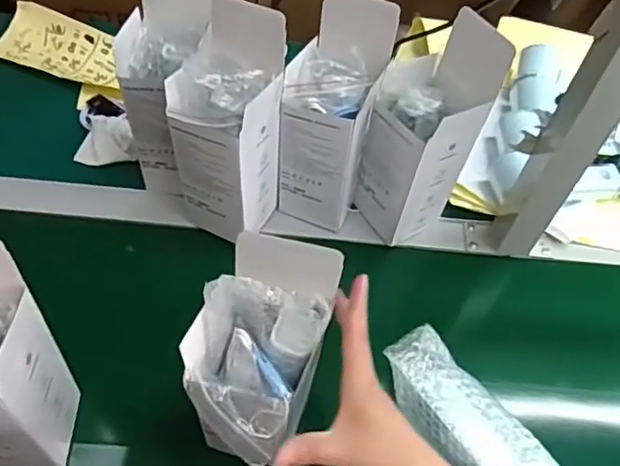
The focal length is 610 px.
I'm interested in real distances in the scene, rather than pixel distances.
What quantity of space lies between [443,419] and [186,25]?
0.422 metres

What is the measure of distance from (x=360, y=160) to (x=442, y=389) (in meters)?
0.250

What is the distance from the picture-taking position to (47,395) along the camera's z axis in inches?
18.25

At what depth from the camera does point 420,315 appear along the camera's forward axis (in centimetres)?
78.1

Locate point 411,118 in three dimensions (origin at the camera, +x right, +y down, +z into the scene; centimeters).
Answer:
(9.6, -10.8, 57.2)

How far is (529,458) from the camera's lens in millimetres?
502

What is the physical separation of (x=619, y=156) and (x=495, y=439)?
406 mm

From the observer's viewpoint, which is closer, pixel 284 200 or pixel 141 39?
pixel 141 39

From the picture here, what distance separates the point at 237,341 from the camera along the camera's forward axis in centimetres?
43.7

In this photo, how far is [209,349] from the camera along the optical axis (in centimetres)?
41.5

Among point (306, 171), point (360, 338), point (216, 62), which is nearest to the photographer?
point (360, 338)

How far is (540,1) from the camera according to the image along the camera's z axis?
1.237 meters

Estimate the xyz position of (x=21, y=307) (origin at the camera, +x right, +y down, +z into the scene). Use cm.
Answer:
(-18.9, 4.9, 40.1)

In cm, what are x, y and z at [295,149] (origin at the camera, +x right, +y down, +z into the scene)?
(-1.5, -8.4, 60.6)

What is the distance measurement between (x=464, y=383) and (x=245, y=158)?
27.6 centimetres

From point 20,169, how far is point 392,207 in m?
0.454

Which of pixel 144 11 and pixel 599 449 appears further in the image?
pixel 599 449

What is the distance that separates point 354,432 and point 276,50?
0.321 m

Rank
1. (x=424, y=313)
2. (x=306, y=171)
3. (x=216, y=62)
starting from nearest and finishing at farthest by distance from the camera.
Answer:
1. (x=216, y=62)
2. (x=306, y=171)
3. (x=424, y=313)

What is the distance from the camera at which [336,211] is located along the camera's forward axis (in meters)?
0.654

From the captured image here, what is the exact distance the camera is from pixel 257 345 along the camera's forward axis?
0.424 metres

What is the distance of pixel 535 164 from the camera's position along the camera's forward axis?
1.973ft

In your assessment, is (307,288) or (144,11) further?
(144,11)
